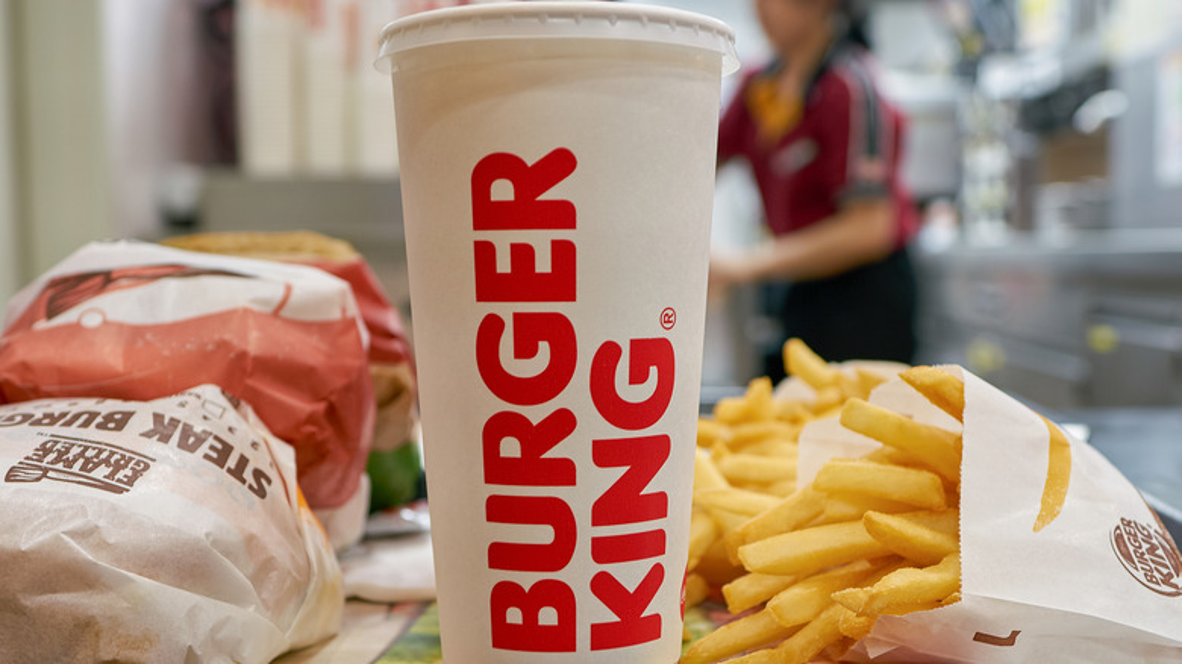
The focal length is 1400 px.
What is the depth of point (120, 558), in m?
1.042
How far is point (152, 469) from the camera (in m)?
1.084
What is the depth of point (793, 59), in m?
2.837
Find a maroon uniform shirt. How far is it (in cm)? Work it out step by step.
Position in the image: (825, 147)
Edges: (719, 141), (899, 152)
Size in the image = sqrt((899 - 719)**2 + (152 - 141)**2) = 180 px
Real size ~ 35.0 cm
Depth = focal length * real size / size in the image = 1400 * 35.0 / 180 = 272.2 cm
